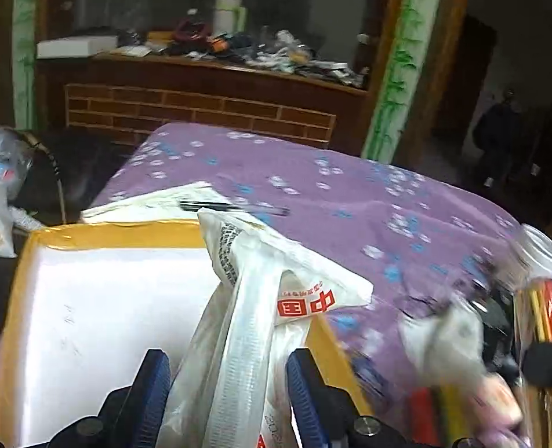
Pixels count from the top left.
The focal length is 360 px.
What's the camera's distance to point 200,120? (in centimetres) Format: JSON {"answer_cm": 118.5}
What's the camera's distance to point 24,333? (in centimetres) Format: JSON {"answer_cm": 20.8}
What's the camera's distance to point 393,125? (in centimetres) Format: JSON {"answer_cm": 145.1}
